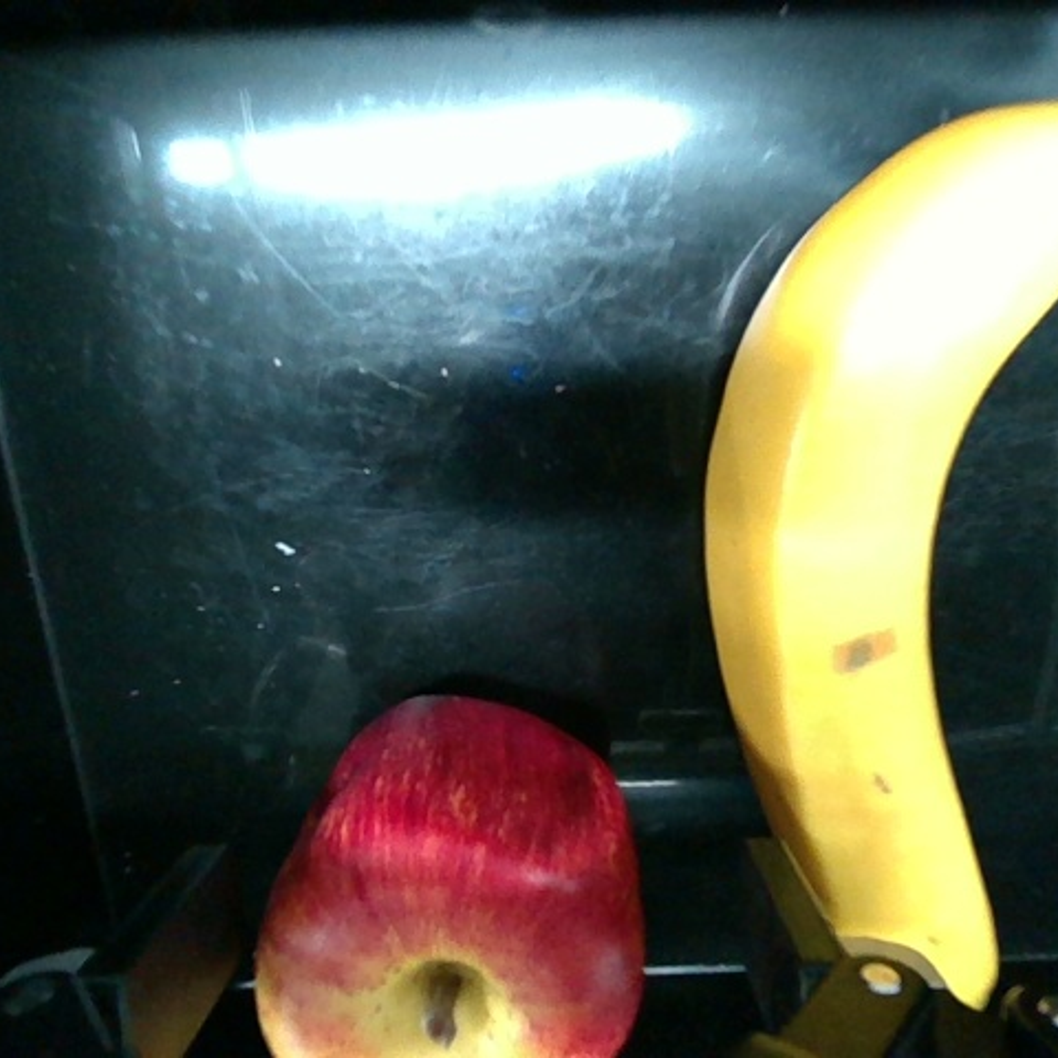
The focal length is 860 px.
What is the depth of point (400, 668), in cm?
18.7
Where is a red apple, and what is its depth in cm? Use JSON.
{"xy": [448, 904], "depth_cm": 13.4}
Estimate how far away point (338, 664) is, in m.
0.19
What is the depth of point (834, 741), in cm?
14.8
